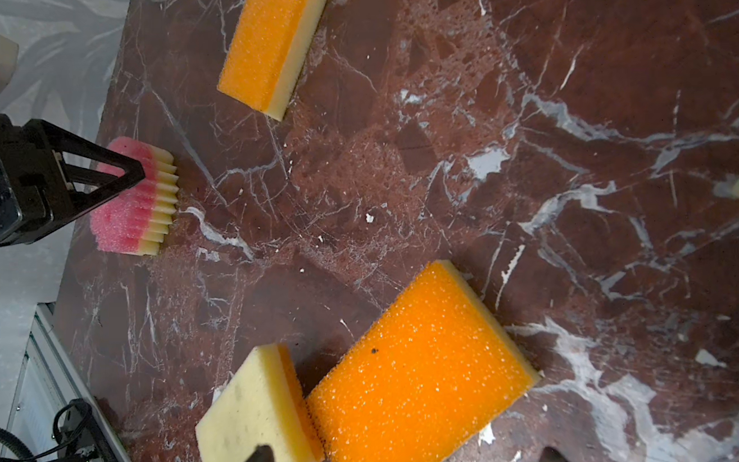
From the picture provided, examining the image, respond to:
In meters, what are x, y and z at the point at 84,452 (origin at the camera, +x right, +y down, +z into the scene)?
(-0.282, 0.207, 0.396)

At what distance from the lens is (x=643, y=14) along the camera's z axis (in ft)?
0.52

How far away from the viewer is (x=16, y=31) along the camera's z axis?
51.3cm

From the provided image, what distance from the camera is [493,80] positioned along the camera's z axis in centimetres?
19.7

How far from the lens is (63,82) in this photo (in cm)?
55.5

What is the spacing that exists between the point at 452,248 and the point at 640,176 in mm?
90

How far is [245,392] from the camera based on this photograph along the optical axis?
232 millimetres

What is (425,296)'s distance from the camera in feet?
0.60

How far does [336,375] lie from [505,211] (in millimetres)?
123

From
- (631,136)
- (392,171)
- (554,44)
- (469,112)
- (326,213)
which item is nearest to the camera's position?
(631,136)

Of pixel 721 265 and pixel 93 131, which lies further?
pixel 93 131

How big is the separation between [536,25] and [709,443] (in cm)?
18.3

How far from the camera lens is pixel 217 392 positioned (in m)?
0.31

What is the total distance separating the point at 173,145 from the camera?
40.5cm

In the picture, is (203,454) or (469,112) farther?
(203,454)

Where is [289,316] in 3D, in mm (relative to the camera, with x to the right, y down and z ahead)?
(-55, 56, 269)

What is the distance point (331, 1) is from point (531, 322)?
24.8 centimetres

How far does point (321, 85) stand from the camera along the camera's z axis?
28.0 cm

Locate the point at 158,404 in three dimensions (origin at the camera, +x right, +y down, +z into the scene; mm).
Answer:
(-190, 148, 360)

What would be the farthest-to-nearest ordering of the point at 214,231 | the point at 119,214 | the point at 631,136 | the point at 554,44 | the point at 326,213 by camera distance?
the point at 119,214, the point at 214,231, the point at 326,213, the point at 554,44, the point at 631,136

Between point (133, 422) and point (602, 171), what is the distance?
1.466 ft

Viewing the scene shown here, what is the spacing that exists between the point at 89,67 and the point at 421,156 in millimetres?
568

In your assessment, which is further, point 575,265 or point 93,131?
point 93,131
